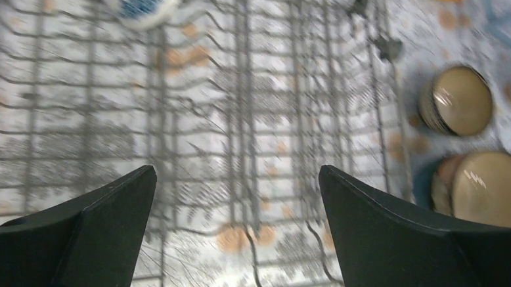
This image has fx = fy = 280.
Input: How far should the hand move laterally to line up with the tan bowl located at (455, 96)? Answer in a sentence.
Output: I'd say 33cm to the right.
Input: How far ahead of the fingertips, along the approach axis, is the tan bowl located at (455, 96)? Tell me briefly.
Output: Close to 24cm.
